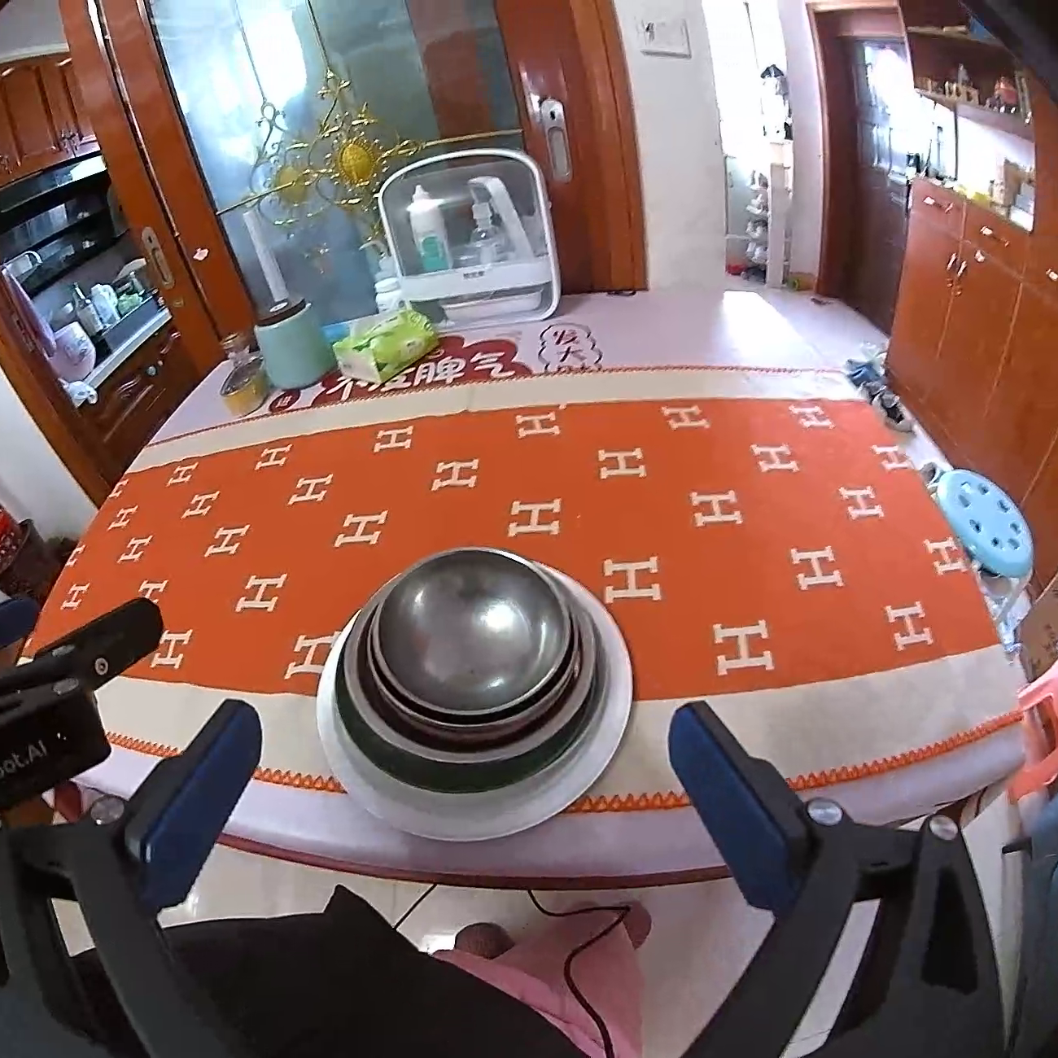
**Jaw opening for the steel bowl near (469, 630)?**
Somewhere near 11.4 centimetres.

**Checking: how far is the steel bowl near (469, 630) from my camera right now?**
Around 28.2 centimetres.

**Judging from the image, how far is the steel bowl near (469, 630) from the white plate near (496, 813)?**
Just about 11.7 centimetres.

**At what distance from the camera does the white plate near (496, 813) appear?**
Looks like 27.7 centimetres.

